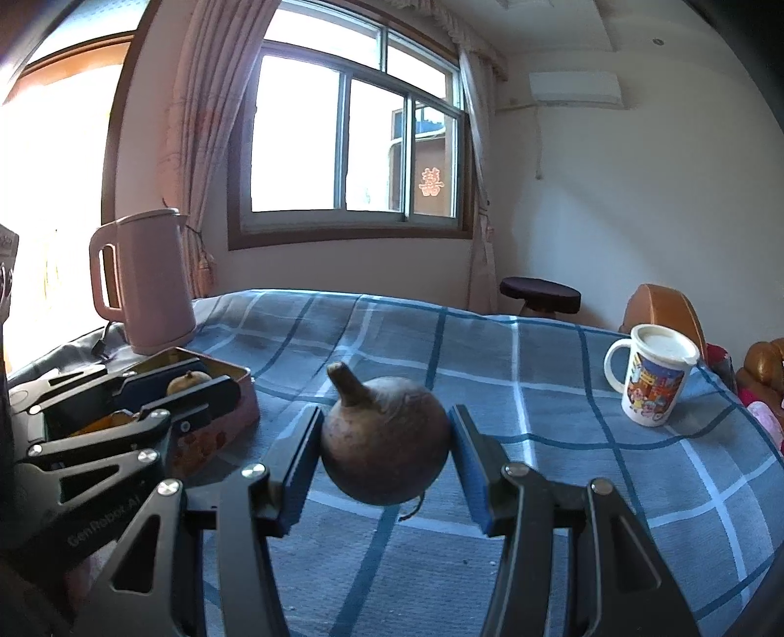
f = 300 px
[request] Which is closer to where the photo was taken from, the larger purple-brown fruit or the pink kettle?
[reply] Of the larger purple-brown fruit and the pink kettle, the camera is closer to the larger purple-brown fruit.
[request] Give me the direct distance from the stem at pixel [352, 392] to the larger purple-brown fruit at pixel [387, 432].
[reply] The Euclidean distance from the stem at pixel [352, 392] to the larger purple-brown fruit at pixel [387, 432] measures 0.017 metres.
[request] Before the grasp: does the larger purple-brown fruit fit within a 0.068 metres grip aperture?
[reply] yes
